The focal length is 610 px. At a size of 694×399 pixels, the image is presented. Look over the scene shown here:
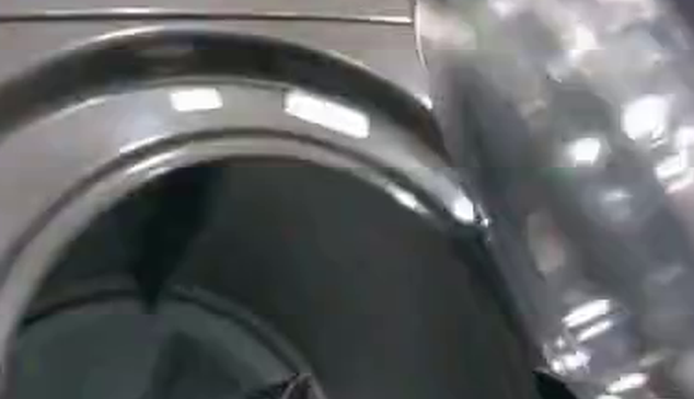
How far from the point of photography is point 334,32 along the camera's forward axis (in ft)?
1.905

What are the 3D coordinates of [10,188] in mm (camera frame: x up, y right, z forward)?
(5, -191, 364)

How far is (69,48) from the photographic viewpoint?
1.426 ft

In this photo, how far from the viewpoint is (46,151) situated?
15.20 inches

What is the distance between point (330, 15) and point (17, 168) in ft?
1.049

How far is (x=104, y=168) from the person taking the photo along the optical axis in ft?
1.299

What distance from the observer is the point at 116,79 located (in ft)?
1.432

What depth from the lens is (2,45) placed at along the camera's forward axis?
1.359 ft

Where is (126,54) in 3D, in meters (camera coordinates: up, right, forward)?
(0.100, -0.152, 0.446)

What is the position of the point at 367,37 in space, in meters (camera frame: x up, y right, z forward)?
(0.155, 0.021, 0.599)

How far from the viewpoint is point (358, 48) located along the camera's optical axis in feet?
1.921

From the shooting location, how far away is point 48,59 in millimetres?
418

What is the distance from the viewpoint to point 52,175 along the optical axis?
1.244 feet
